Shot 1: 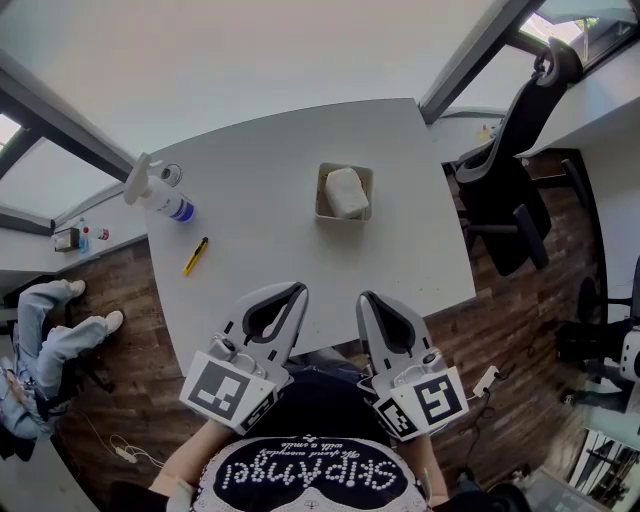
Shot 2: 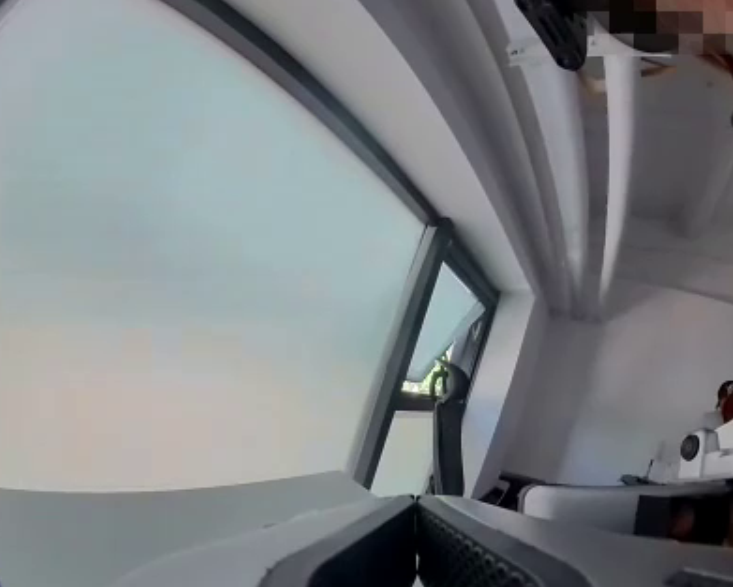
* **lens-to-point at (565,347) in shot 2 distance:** 208.5 centimetres
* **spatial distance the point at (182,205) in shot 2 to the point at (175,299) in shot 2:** 22.8 centimetres
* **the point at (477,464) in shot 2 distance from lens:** 151.6 centimetres
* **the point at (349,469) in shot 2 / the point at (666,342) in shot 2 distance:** 262.0 centimetres
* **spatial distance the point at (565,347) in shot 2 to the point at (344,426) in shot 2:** 209.7 centimetres
